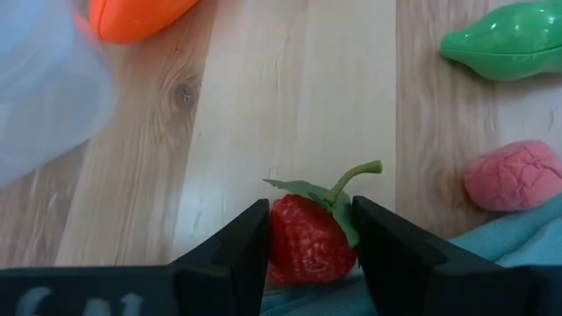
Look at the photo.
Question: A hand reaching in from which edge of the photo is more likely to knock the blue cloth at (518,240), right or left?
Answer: right

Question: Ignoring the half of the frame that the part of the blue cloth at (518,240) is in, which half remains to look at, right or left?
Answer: left

